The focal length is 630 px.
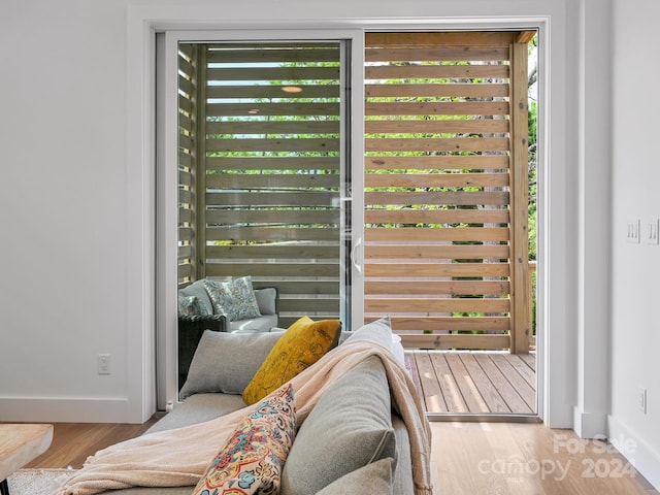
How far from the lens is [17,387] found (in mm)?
3785

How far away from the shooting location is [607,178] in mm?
3412

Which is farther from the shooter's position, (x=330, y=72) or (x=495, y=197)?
(x=495, y=197)

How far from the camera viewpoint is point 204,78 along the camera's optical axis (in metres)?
3.78

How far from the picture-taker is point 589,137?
342 cm

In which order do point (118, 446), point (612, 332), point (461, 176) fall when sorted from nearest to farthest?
point (118, 446), point (612, 332), point (461, 176)

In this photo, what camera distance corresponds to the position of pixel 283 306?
3748 millimetres

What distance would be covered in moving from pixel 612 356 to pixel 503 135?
2841 millimetres

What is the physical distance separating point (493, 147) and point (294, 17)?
102 inches

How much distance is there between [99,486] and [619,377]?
263 cm

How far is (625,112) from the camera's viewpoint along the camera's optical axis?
3170 mm

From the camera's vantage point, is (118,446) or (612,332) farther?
(612,332)

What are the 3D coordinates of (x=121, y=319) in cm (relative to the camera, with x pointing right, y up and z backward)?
(-125, -43, -375)

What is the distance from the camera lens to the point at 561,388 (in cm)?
359

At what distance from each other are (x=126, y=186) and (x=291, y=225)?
1.00 meters

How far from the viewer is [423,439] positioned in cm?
173

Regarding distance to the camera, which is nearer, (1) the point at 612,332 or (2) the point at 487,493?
(2) the point at 487,493

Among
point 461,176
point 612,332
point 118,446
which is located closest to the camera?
point 118,446

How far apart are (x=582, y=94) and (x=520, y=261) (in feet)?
7.82

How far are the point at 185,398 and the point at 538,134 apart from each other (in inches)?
97.9

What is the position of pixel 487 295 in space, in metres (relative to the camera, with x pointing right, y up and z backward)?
(1.46, -0.45, -5.84)

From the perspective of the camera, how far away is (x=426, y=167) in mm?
5566

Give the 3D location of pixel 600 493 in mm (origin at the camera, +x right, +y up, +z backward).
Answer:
(1160, -1054, -2689)
